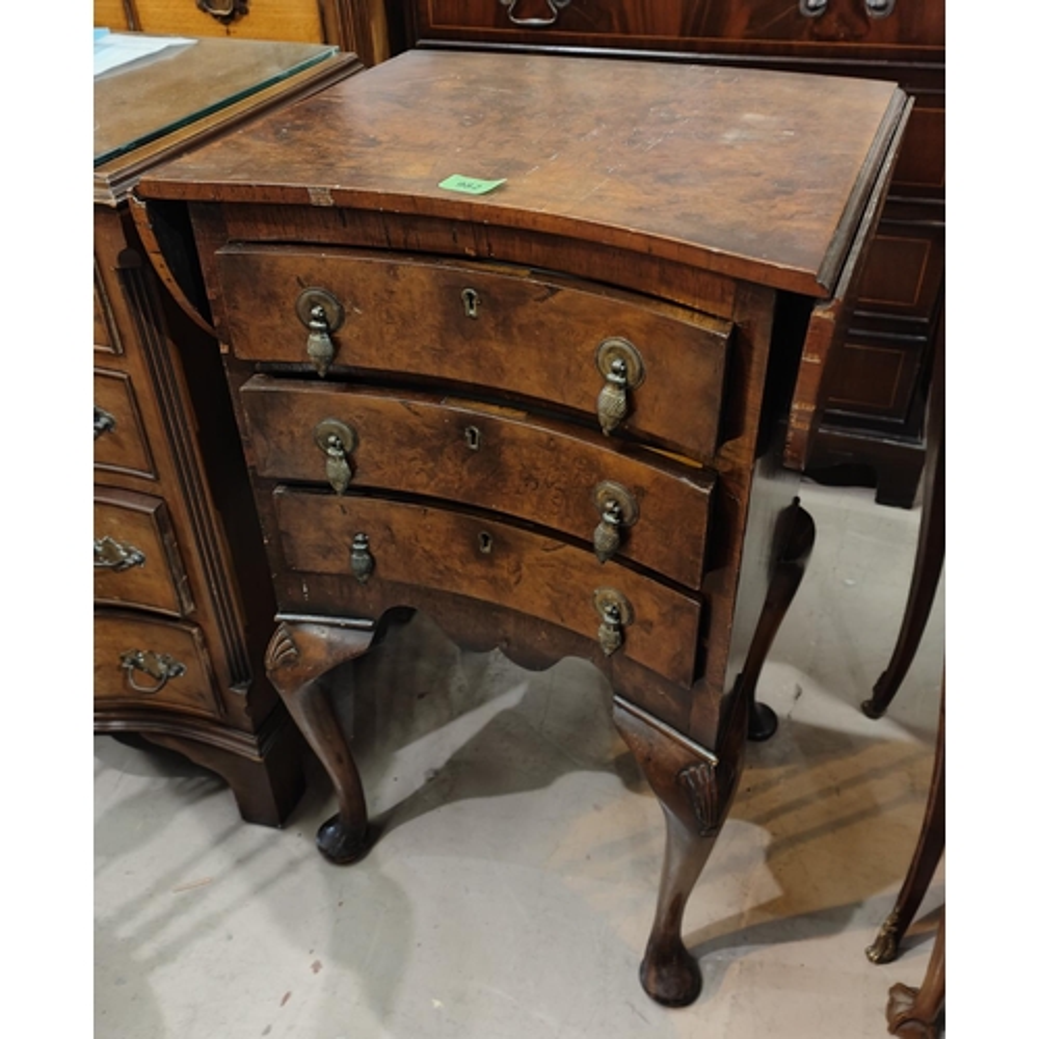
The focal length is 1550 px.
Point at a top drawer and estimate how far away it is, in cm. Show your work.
Position in the image: (485, 333)
Edge pixels: (223, 283), (722, 383)
Size in pixels = √((722 − 223)² + (383 − 283)²) = 509 px
True size ≈ 35.9 cm
Distance = focal length × true size ÷ size in pixels = 1550 × 35.9 ÷ 509 = 109.3 cm
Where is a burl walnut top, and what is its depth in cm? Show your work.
Position in the image: (582, 156)
Edge pixels: (158, 169), (875, 169)
Size in pixels = 875 − 158 = 717 px
True size ≈ 52.2 cm
Distance = focal length × true size ÷ size in pixels = 1550 × 52.2 ÷ 717 = 112.8 cm
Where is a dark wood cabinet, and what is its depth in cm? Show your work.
Position in the image: (539, 383)
Edge pixels: (505, 59), (655, 998)
Size in pixels = √((655 − 505)² + (998 − 59)²) = 951 px
True size ≈ 69.9 cm
Distance = focal length × true size ÷ size in pixels = 1550 × 69.9 ÷ 951 = 113.9 cm
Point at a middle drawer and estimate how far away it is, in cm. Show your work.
Position in the image: (487, 464)
Edge pixels: (242, 402), (707, 518)
Size in pixels = √((707 − 242)² + (518 − 402)²) = 479 px
True size ≈ 35.8 cm
Distance = focal length × true size ÷ size in pixels = 1550 × 35.8 ÷ 479 = 115.8 cm
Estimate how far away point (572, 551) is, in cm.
118.1
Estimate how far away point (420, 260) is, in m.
1.095
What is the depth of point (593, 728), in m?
1.703
